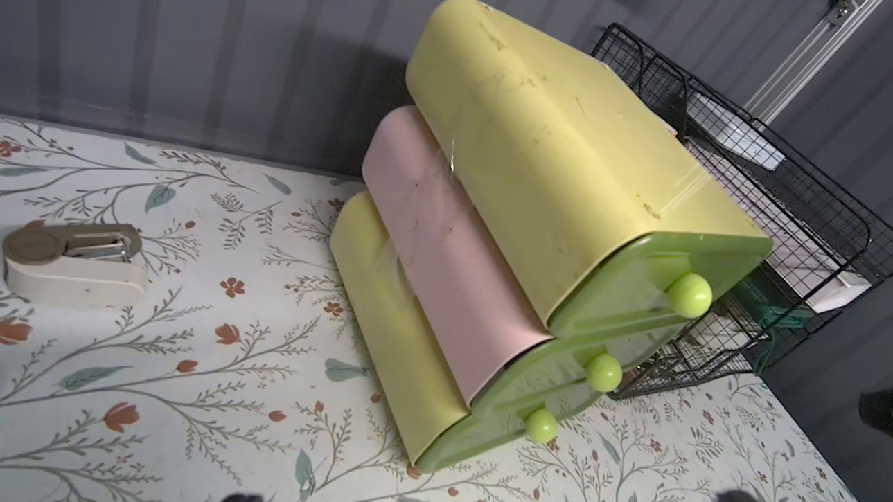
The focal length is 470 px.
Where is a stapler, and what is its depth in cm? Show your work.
Position in the image: (67, 264)
Endpoints: (74, 225), (74, 304)
Size in pixels = 304 - 225 = 79 px
Actual size ≈ 4.5 cm
Depth = focal length * actual size / size in pixels = 470 * 4.5 / 79 = 26.8 cm
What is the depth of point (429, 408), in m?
0.297
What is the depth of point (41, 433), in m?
0.232
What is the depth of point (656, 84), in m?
0.633
